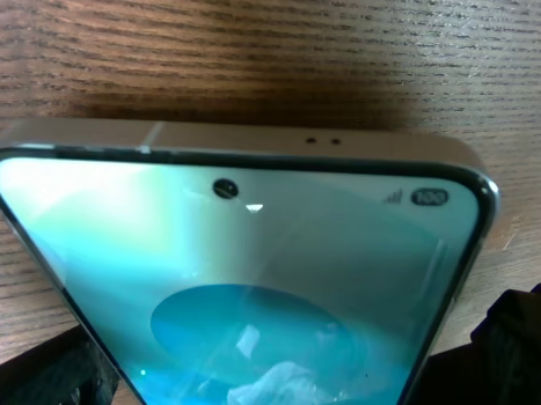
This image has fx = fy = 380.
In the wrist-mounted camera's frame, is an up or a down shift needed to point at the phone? up
